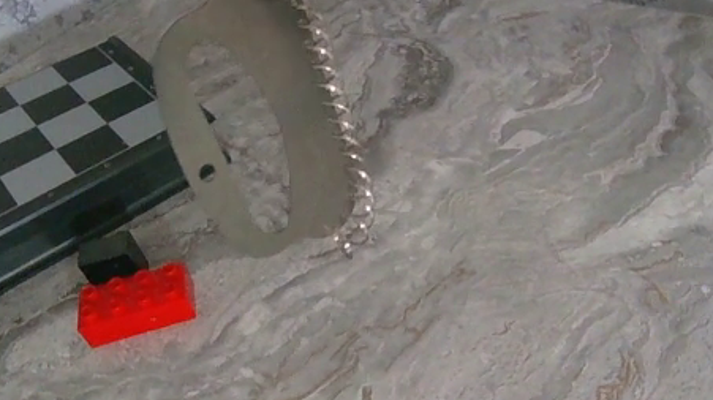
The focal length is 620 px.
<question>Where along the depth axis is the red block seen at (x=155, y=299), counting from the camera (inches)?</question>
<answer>About 14.3 inches</answer>
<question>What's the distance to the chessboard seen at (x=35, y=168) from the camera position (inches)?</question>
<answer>About 16.6 inches</answer>
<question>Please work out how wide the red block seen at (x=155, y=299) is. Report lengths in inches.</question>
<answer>About 1.3 inches</answer>
